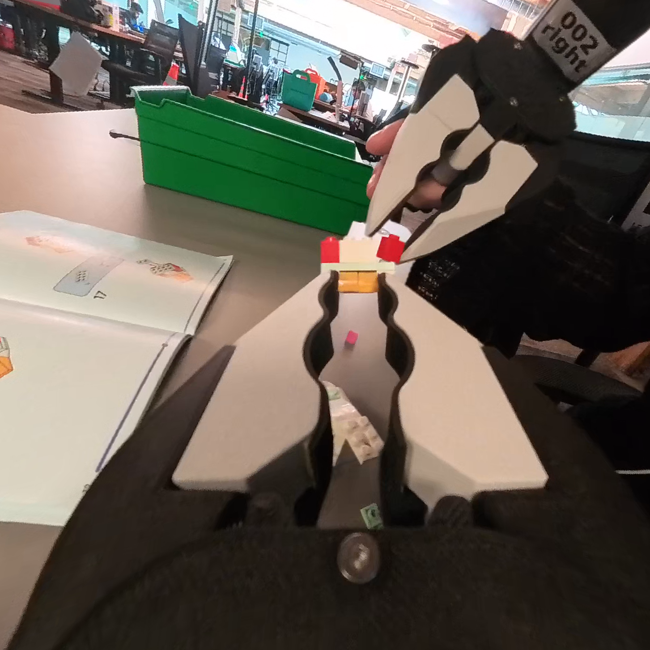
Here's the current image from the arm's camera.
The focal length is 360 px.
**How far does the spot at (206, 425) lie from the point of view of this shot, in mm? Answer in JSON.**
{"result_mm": 77}

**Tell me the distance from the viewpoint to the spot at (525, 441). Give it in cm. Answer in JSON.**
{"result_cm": 6.8}

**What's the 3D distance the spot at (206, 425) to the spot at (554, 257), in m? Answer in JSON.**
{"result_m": 0.333}

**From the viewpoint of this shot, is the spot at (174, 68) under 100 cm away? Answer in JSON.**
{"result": false}

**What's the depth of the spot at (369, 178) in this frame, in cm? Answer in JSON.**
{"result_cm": 45.3}

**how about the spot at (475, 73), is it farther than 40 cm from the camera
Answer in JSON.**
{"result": false}

